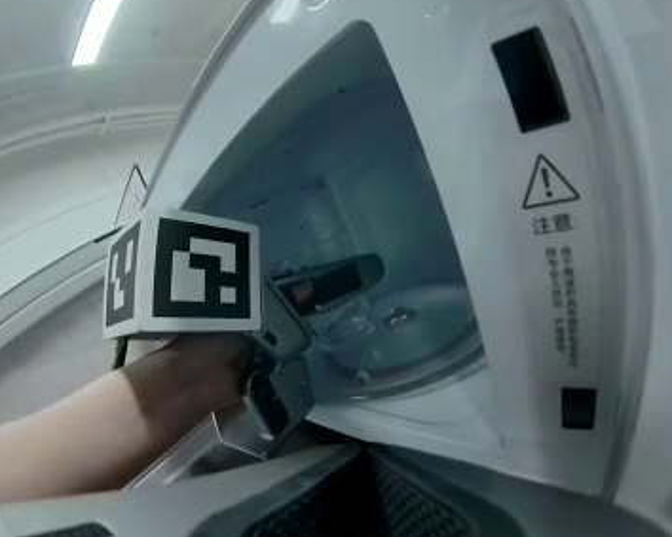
Input: Tell me whether point (141, 99) is closer to the camera than point (194, 93). Return a boolean.
Output: false
Input: what depth is point (268, 357) at
Report lengths in millimetres.
Output: 175
Input: Checking: how far is point (486, 321) from my camera right now (millimetres)?
Output: 83
